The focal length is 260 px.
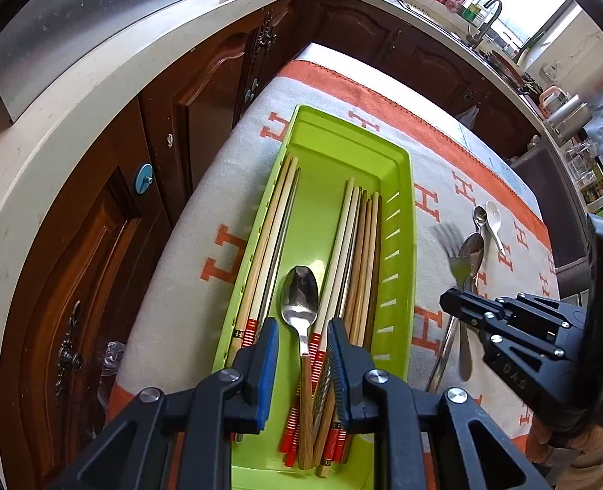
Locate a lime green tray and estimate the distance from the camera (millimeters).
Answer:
(398, 244), 204 millimeters

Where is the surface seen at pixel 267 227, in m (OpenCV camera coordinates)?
(-0.026, -0.013, 0.198)

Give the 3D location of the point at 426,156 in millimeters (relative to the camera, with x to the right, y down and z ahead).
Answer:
(175, -126, 323)

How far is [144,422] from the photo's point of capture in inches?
2.00

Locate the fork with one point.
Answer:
(450, 244)

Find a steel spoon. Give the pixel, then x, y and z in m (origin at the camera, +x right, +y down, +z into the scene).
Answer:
[300, 299], at (-0.001, 0.038, 0.178)

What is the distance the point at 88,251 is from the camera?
19.4 centimetres

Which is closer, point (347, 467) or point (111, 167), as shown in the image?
point (347, 467)

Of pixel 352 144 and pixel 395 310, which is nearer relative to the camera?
pixel 395 310

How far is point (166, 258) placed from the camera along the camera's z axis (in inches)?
6.85

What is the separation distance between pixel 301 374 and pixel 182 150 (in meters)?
0.35

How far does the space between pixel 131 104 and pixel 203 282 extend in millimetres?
175

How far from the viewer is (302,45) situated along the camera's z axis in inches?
30.16

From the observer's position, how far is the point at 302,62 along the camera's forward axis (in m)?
0.33

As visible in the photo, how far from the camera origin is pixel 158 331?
5.97 inches

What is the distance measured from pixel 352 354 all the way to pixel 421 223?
0.22 m

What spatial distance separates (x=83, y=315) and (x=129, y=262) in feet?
0.34

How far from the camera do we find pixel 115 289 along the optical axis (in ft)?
0.86

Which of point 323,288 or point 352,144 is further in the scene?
point 352,144

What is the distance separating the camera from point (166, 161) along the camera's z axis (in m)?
0.31
